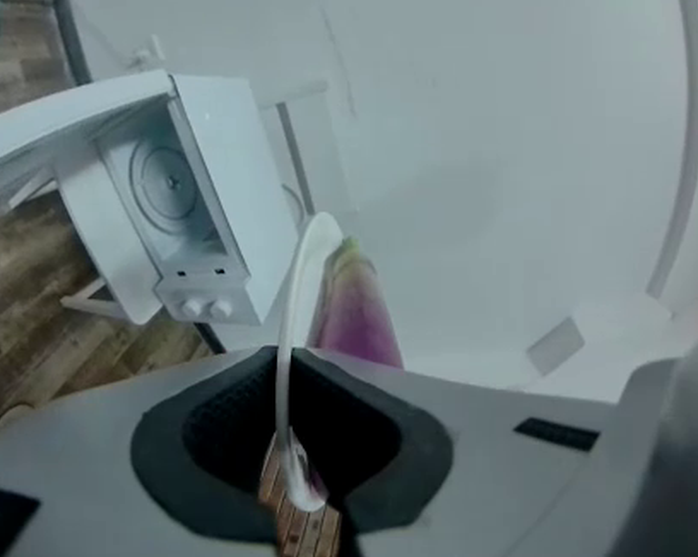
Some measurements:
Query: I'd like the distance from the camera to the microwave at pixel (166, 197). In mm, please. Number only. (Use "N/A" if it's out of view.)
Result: 448
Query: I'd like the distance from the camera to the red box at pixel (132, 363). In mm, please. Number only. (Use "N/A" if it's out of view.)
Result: N/A
